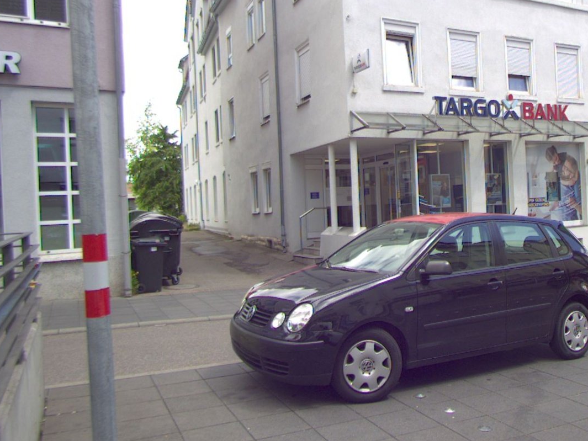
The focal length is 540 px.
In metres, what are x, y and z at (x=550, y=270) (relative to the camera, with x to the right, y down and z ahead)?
(2.52, 0.48, 5.06)

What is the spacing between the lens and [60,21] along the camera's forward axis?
1920mm

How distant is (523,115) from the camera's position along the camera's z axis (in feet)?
48.9

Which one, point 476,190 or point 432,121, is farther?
point 476,190

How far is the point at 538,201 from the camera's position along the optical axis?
15479 mm

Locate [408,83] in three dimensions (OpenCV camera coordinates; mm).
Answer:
(2952, -3405, 13612)

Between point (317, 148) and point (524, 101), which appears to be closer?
point (524, 101)

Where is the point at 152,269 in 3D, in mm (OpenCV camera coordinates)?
(-2855, 957, 11937)

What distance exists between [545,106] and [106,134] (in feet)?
37.0

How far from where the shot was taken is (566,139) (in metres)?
15.9

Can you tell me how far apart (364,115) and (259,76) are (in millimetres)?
7235

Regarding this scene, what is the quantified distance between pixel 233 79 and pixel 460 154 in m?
10.8

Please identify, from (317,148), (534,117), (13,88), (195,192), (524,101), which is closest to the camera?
(13,88)

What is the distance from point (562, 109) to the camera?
51.2 ft

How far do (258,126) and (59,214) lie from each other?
9.39m

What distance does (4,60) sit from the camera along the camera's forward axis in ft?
34.8

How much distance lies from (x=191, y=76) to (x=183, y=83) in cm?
301

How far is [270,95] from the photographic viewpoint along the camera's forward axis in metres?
18.1

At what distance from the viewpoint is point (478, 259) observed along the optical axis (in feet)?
17.4

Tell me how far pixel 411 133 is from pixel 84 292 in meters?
8.13

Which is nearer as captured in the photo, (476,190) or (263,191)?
(476,190)

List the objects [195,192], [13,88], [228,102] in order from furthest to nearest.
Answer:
[195,192] > [228,102] > [13,88]

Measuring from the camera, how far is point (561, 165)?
51.9 ft
